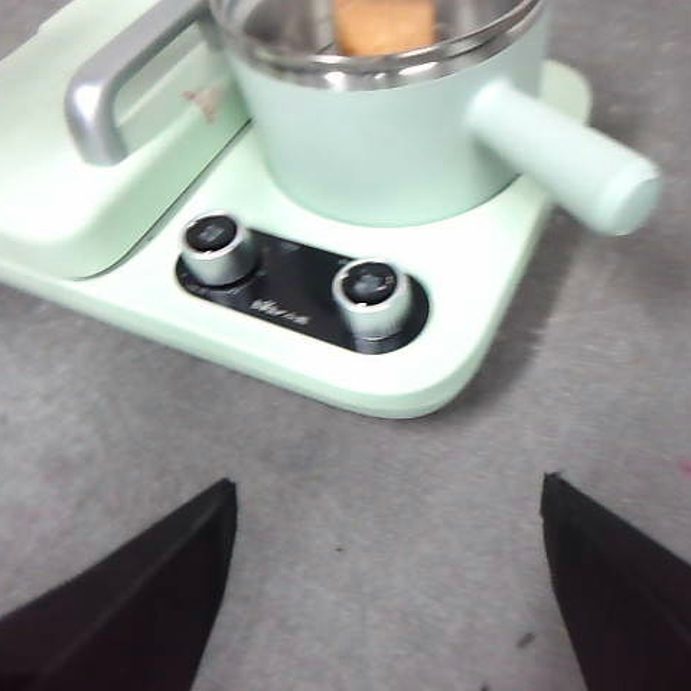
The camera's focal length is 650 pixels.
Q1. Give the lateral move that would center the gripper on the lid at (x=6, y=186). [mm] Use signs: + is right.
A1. -193

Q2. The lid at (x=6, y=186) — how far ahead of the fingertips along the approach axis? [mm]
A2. 235

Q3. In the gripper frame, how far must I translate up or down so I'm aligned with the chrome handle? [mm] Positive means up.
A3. 71

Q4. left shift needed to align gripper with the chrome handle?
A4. Yes.

